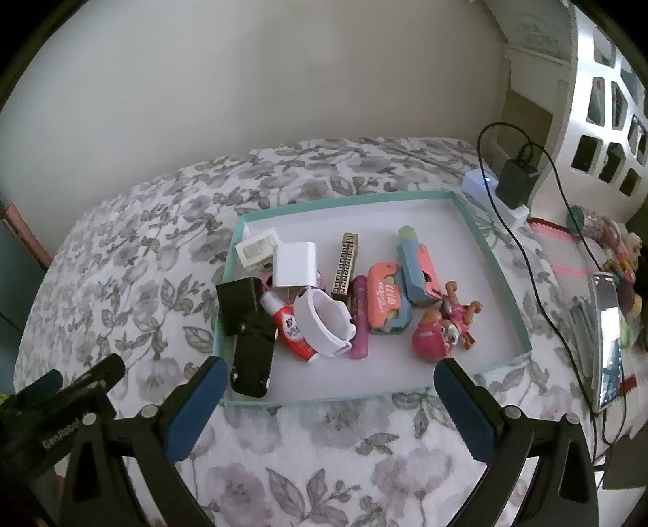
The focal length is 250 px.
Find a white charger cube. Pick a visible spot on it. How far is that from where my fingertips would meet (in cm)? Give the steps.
Where the fingertips would meet: pixel (330, 354), depth: about 12.9 cm
White charger cube: pixel (293, 260), depth: about 23.2 cm
Ahead = object depth - fingertip depth = 23.2 - 12.9 = 10.3 cm
Right of the fingertips: about -3.3 cm
Down from the fingertips: about -6.0 cm
Straight-line distance = sqrt(ahead^2 + right^2 + down^2) = sqrt(10.3^2 + (-3.3)^2 + (-6.0)^2) = 12.4 cm
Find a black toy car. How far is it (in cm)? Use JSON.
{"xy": [257, 330], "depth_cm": 21.0}
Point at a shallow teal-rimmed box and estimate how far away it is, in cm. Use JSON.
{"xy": [500, 282], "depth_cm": 22.4}
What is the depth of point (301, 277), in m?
0.23
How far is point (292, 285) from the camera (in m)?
0.23
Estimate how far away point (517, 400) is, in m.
0.17
